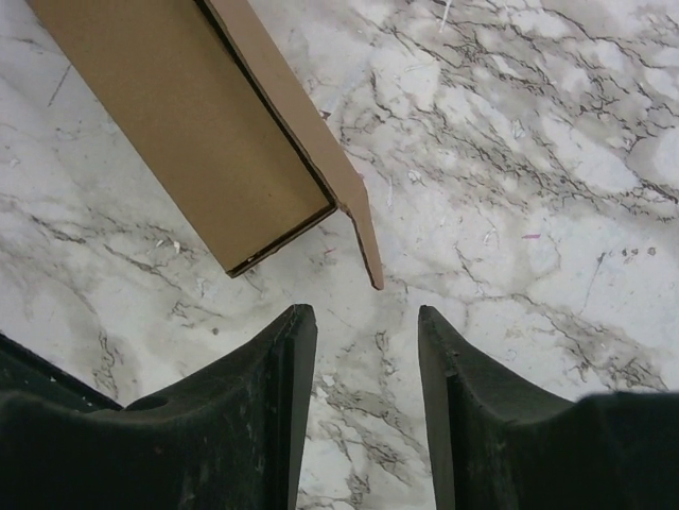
Q: Is the surface at x=85, y=346 nearer to the point the photo was taken from than the paper box @ x=184, y=118?
A. Yes
B. No
A: B. No
Q: Along the viewing direction, how far away is the surface at x=534, y=349?
A. 69.4 cm
B. 28.7 cm
C. 108.0 cm
D. 44.6 cm
A: B. 28.7 cm
Q: I'd like the distance from the camera to the surface at x=527, y=84.
A. 26.4 cm
B. 4.6 cm
C. 14.7 cm
D. 8.2 cm
A: A. 26.4 cm
Q: Depth to the surface at x=209, y=115, please.
A. 17.2 cm
B. 10.0 cm
C. 29.5 cm
A: A. 17.2 cm
Q: What is the depth value of the surface at x=440, y=197?
A. 57.7 cm
B. 27.2 cm
A: B. 27.2 cm
Q: Distance, the surface at x=85, y=346 to the paper box @ x=184, y=118?
A. 38.2 cm
B. 17.4 cm
A: B. 17.4 cm
